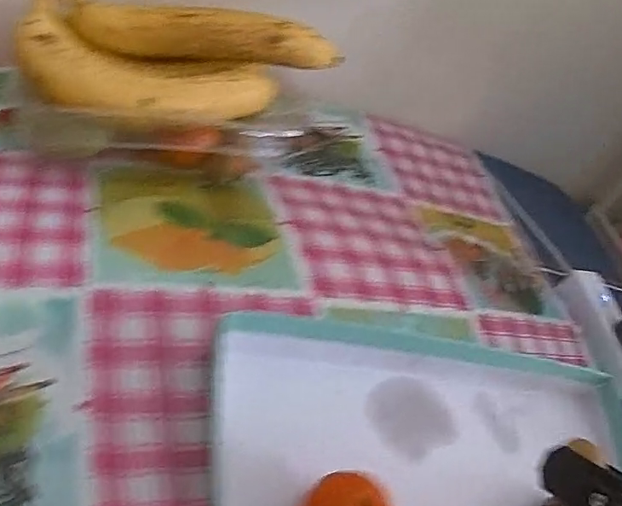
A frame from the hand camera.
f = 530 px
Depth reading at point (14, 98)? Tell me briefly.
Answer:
Close to 25.7 centimeters.
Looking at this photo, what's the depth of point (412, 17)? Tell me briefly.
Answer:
I'd estimate 45.6 centimeters.
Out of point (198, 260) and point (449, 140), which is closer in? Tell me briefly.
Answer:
It's point (198, 260).
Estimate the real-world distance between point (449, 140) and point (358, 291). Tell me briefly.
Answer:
32.0 centimeters
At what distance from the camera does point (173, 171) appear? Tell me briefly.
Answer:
34.0 centimeters or so.
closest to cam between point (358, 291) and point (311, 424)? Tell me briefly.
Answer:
Point (311, 424).
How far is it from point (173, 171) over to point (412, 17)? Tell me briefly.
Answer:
My estimate is 28.0 centimeters.
